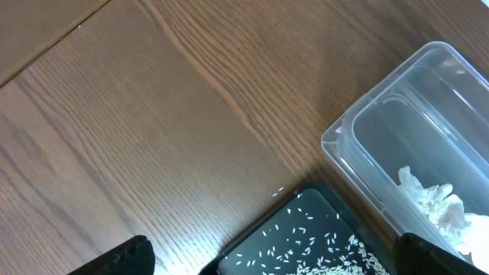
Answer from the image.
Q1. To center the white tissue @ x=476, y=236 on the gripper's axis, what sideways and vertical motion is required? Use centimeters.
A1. right 22.6 cm, then down 14.2 cm

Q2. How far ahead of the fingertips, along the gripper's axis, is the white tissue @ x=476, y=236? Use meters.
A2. about 0.157 m

